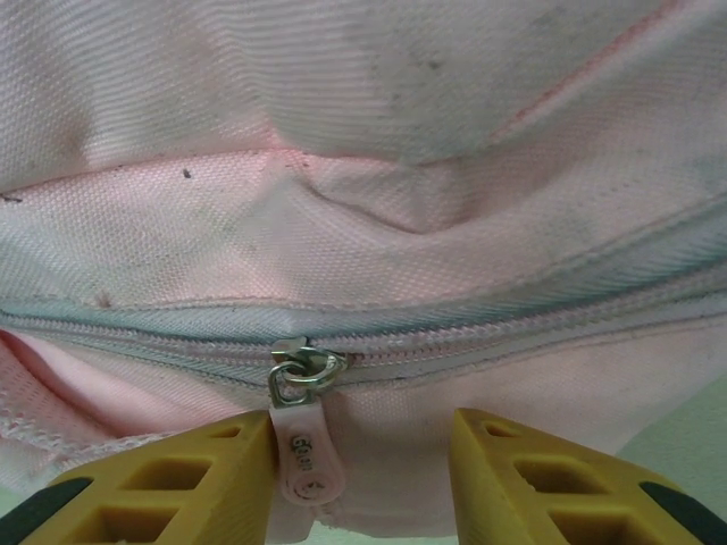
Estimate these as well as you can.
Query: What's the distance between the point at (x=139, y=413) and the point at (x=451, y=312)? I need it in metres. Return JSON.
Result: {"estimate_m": 0.070}
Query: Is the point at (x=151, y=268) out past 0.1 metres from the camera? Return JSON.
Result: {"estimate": false}
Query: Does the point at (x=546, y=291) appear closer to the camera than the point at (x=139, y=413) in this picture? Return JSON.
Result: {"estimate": true}
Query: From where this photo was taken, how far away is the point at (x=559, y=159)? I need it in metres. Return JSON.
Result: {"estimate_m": 0.063}
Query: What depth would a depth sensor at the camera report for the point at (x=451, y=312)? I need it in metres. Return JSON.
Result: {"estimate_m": 0.073}
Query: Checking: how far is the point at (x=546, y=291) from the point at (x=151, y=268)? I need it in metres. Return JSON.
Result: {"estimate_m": 0.063}
